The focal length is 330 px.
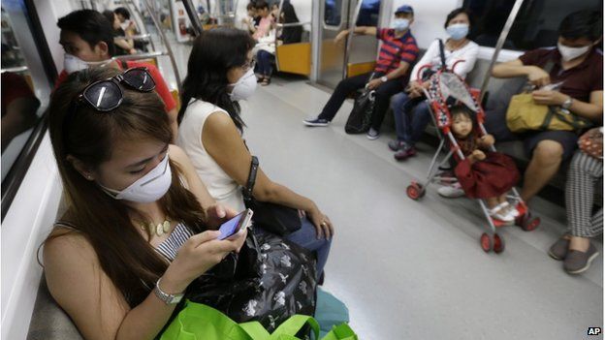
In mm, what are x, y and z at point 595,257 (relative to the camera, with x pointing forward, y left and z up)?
(2064, -1856, -552)

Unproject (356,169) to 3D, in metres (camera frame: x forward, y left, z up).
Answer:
(3.20, -0.53, 0.01)

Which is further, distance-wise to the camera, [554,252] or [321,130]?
[321,130]

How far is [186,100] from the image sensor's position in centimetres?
143

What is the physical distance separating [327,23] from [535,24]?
127 inches

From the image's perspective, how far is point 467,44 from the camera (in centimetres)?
320

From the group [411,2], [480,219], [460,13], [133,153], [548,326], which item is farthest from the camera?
[411,2]

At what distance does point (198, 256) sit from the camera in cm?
75

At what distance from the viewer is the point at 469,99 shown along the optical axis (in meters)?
2.48

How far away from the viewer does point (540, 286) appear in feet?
6.21

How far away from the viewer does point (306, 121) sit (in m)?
4.26

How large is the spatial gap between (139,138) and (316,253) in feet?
3.30

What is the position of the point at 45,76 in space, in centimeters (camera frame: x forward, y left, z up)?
(279, 220, 81)

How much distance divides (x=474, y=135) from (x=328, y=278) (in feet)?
5.30

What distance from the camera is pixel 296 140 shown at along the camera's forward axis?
3.84 m

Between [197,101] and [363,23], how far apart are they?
398 centimetres

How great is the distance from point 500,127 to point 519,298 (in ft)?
4.53

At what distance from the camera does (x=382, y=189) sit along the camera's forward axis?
286 centimetres

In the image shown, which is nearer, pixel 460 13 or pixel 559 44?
pixel 559 44

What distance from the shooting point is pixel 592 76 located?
2.24 m

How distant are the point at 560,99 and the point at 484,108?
2.75 feet

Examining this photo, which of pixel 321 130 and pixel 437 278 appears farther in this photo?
pixel 321 130

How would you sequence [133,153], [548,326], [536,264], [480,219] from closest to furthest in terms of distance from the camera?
[133,153] → [548,326] → [536,264] → [480,219]
